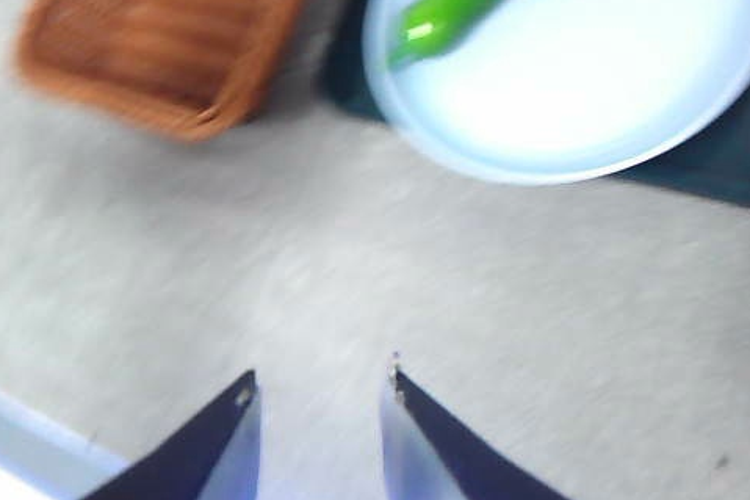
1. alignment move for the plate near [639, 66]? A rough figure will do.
16cm to the right, then 3cm up.
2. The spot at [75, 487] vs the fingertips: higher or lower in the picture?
Lower.
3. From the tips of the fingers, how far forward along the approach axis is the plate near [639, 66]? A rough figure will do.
26cm.
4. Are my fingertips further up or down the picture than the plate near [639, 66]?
Down.
